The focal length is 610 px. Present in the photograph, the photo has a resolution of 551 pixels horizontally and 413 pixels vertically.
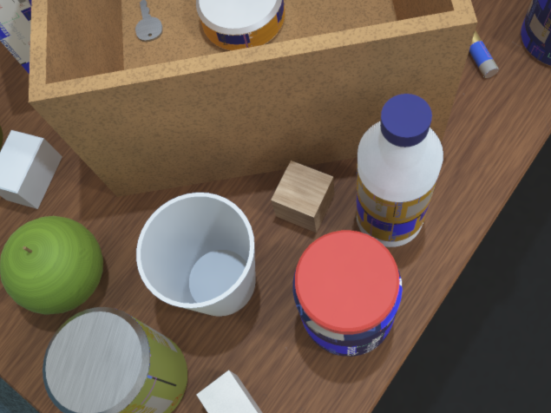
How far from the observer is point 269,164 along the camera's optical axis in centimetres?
54.5

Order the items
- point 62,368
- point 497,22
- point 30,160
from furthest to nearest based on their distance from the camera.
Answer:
1. point 497,22
2. point 30,160
3. point 62,368

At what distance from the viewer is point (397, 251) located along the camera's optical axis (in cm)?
51.9

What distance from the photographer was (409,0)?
531mm

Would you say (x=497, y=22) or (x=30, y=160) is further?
(x=497, y=22)

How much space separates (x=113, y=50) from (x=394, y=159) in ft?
1.08

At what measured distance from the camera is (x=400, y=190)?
0.41m

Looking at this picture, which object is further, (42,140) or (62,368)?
(42,140)

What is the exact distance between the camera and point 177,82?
41.2 cm

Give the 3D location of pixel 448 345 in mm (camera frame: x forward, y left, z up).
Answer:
(1229, -345, -278)

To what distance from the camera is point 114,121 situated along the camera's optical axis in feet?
1.47

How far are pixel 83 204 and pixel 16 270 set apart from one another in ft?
0.36

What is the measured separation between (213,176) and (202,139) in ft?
0.23

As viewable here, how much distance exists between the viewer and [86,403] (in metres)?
0.39

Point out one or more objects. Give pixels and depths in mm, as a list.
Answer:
- battery (482, 57): 561 mm
- cup (199, 254): 527 mm
- block (23, 169): 542 mm

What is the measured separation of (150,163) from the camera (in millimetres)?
514

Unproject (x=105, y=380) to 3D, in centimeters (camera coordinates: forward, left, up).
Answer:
(39.7, 11.1, -11.3)

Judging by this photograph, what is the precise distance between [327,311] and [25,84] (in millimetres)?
416
